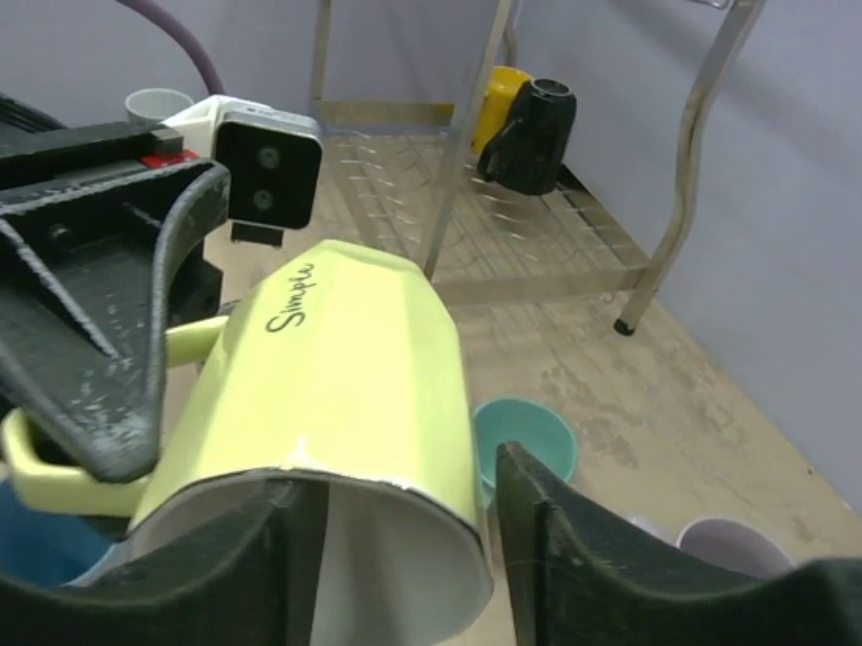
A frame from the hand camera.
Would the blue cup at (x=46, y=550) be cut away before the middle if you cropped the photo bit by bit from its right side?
no
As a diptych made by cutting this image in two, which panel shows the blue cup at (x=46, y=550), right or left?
left
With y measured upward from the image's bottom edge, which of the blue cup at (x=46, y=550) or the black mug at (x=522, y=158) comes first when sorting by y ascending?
the blue cup
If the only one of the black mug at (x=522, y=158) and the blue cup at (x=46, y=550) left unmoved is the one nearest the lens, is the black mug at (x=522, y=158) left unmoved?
no
